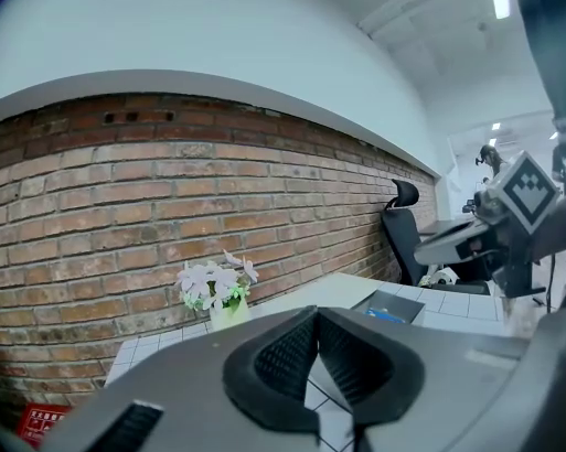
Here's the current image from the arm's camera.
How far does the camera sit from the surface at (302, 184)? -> 66.5 centimeters.
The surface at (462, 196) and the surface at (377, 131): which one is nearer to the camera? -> The surface at (377, 131).
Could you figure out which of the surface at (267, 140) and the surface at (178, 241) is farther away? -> The surface at (267, 140).
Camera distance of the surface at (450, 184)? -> 170.7 centimeters.
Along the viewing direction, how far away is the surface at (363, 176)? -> 87.7 centimeters.
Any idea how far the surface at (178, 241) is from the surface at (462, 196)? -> 505.1 centimeters.
